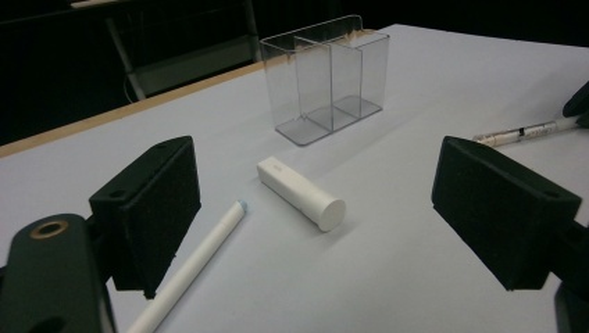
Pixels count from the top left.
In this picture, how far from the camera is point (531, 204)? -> 0.065 metres
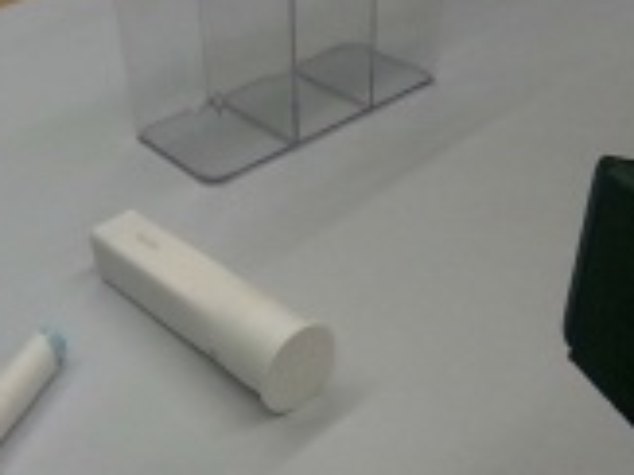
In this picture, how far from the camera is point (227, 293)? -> 0.243 metres
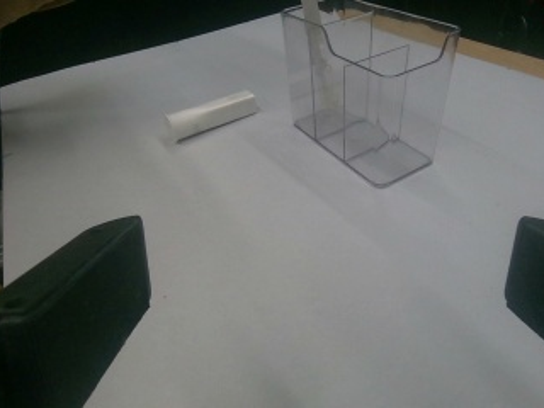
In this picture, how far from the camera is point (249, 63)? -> 0.485 metres
